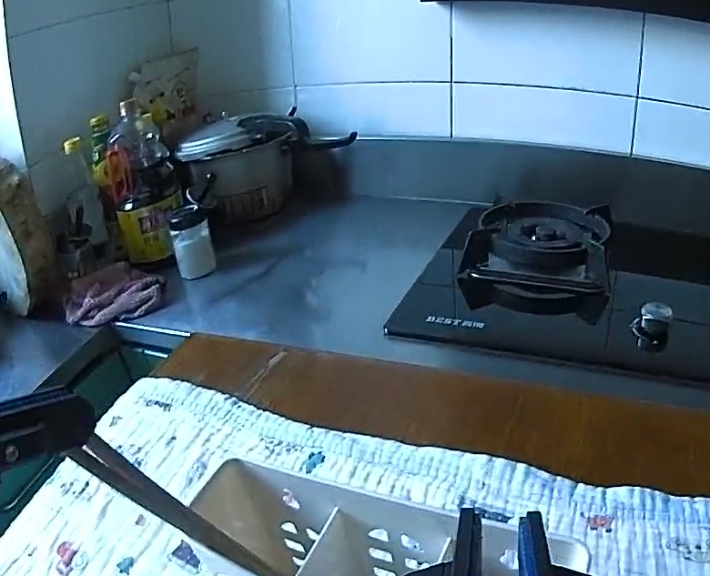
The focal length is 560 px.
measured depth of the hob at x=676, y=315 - 63 centimetres
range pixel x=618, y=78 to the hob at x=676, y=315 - 44 centimetres
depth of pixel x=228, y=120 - 103 centimetres
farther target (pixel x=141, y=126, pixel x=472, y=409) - pixel x=141, y=126
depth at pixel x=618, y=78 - 83 centimetres
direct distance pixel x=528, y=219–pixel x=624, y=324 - 25 centimetres
